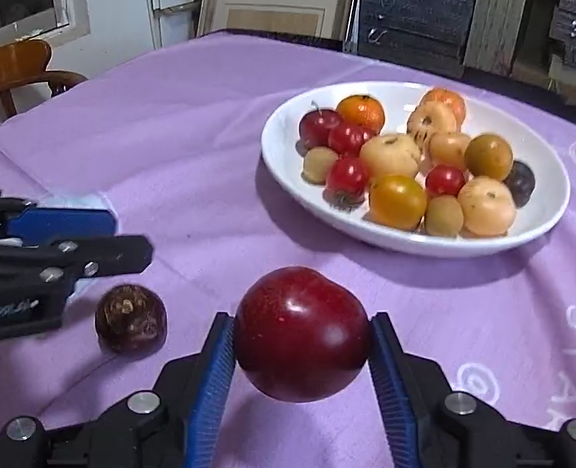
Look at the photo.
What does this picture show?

Gripper fingers are around a dark red round fruit over a purple tablecloth, with a smaller dark brown fruit to the left and a white bowl of mixed fruit behind.

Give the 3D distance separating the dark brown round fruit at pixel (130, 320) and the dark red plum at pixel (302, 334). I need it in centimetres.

13.0cm

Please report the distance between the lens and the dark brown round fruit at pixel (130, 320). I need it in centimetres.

20.7cm

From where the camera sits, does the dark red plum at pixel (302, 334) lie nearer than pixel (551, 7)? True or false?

true

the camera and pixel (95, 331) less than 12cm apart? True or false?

false

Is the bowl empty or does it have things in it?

It has things in it.

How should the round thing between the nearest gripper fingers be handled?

Hold it gently, with just enough grip to keep it from slipping, so it doesn't bruise.

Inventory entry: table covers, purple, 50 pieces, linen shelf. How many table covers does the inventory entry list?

50 pieces

